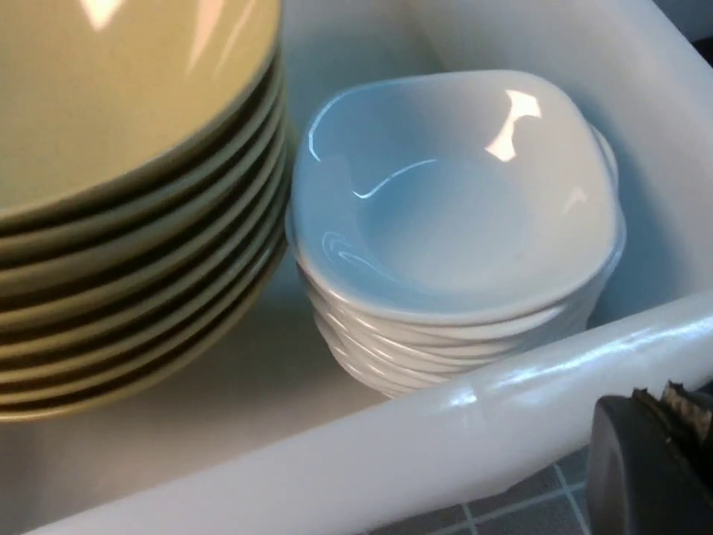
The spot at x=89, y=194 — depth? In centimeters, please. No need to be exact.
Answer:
The spot at x=89, y=194 sits about 21 cm away.
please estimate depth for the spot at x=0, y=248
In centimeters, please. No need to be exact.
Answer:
About 20 cm.
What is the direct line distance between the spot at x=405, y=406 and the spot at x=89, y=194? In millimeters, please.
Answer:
Looks like 114 mm.
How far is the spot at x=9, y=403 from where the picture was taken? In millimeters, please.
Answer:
Close to 253 mm.
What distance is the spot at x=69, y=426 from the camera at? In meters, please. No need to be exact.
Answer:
Depth: 0.35 m.
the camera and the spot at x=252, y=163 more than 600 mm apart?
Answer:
no
